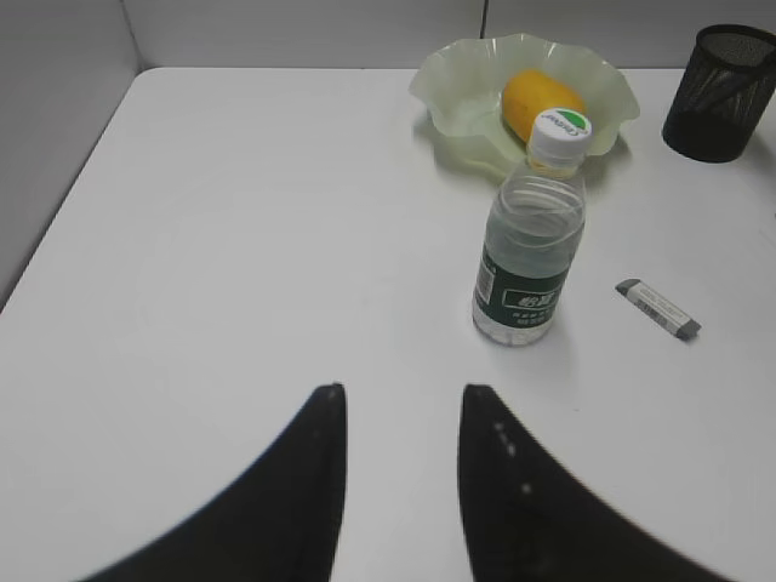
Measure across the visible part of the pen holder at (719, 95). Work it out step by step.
Physical size ≈ 12.6 cm
Edge pixels: (699, 161), (749, 27)
Size in pixels = sqrt((749 - 699)^2 + (161 - 27)^2) = 143 px
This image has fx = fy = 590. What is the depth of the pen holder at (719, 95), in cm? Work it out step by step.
Depth = focal length * physical size / size in pixels = 590 * 12.6 / 143 = 52.0 cm
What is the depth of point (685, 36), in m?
0.674
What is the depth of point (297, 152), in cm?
57.3
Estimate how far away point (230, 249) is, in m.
0.481
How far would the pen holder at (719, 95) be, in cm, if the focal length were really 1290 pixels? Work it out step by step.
Depth = focal length * physical size / size in pixels = 1290 * 12.6 / 143 = 113.7 cm
